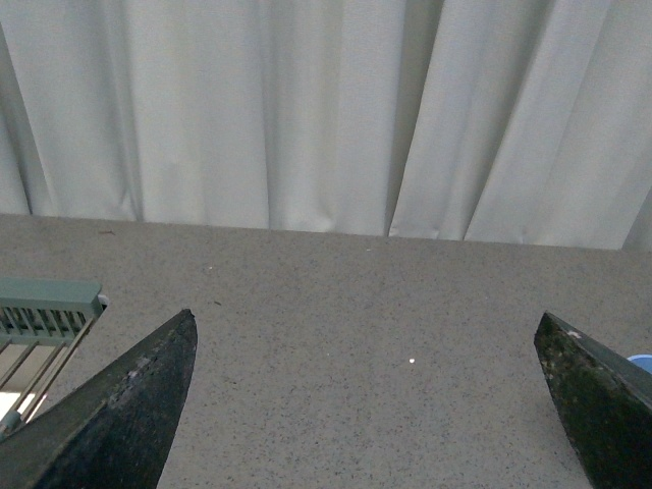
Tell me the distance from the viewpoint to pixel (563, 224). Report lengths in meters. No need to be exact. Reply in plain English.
Looks like 0.65 m.
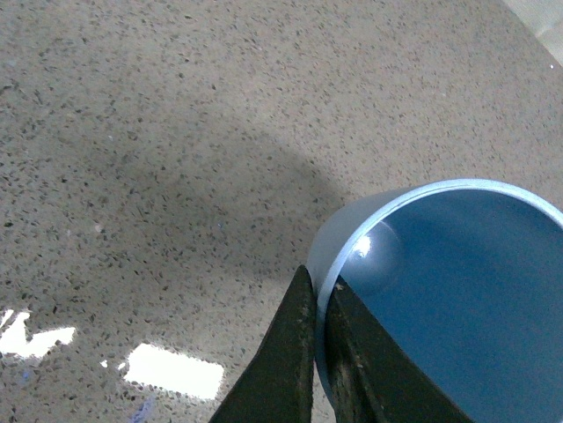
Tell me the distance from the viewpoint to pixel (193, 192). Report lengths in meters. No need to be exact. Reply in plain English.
Looks like 0.19 m.
